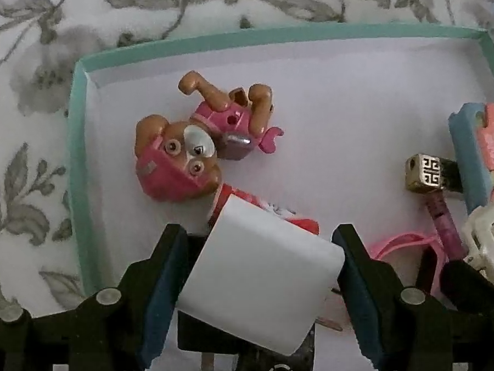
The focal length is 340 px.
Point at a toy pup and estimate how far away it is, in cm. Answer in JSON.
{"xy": [177, 156], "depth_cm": 14.8}
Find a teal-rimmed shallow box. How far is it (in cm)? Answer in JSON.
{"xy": [427, 39], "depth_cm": 21.5}
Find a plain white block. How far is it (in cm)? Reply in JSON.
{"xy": [262, 277], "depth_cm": 9.5}
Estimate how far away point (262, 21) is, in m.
0.21
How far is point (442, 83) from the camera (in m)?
0.22
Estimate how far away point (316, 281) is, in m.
0.10
